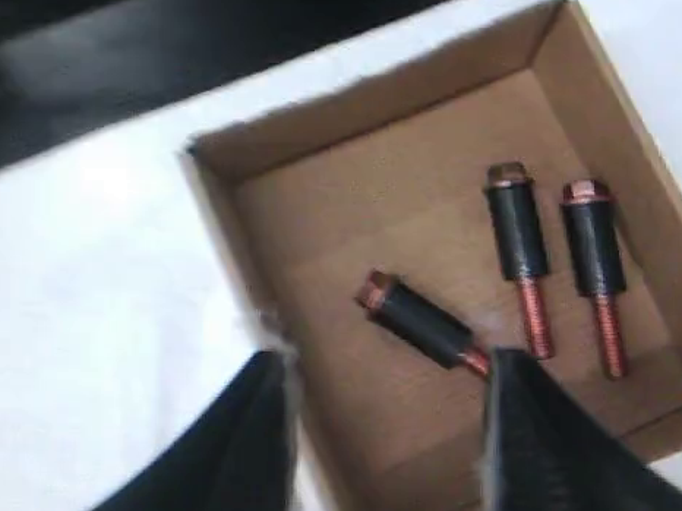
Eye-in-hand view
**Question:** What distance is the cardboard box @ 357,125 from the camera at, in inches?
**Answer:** Roughly 12.3 inches.

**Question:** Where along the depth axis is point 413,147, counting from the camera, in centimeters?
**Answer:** About 31.2 centimeters from the camera.

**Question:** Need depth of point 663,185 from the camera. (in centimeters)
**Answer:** Approximately 26.2 centimeters.

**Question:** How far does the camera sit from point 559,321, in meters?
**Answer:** Point 559,321 sits about 0.298 meters away.

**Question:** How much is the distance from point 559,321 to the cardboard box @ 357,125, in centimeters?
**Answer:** Close to 11.9 centimeters.

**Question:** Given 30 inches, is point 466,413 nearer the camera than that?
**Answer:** Yes

